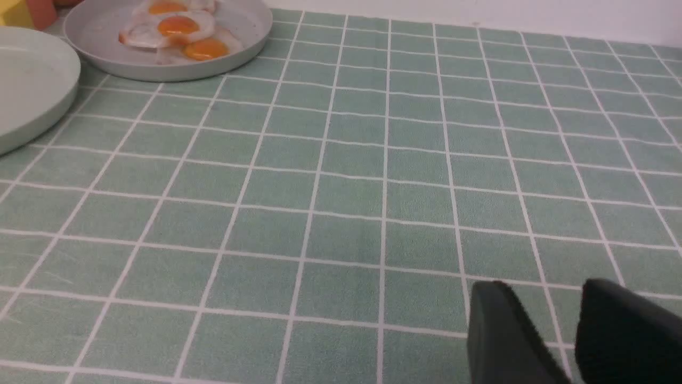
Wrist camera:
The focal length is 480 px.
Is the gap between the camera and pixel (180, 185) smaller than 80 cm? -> yes
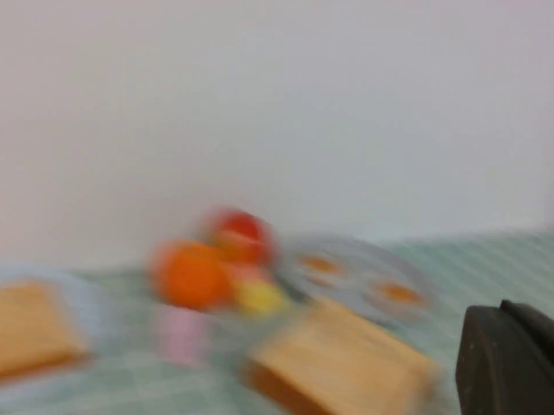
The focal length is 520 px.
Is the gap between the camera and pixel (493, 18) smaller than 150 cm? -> yes
